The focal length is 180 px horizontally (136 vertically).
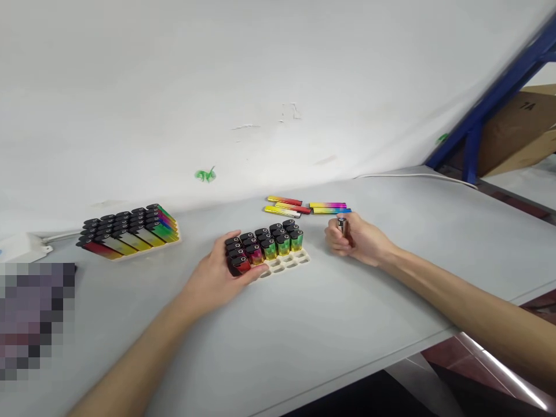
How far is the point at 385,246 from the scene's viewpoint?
9.98 inches

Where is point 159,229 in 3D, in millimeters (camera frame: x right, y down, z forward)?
(-193, 46, 295)

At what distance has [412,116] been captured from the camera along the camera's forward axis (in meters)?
0.41

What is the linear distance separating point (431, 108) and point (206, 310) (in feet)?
2.08

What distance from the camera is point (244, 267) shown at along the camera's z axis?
248 millimetres

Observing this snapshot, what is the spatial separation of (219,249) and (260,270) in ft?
0.23

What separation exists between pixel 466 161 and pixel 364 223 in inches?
18.21

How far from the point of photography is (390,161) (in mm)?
514

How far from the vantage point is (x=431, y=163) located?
577mm

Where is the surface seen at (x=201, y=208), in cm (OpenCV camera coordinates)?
(-17.3, 0.2, 41.2)

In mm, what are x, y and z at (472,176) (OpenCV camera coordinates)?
(516, -112, 504)

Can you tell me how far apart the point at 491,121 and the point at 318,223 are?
50.7 cm

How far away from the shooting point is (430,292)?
0.24 metres

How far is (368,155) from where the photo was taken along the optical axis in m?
0.47

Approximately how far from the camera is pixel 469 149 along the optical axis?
47.6cm

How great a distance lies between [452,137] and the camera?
494 mm
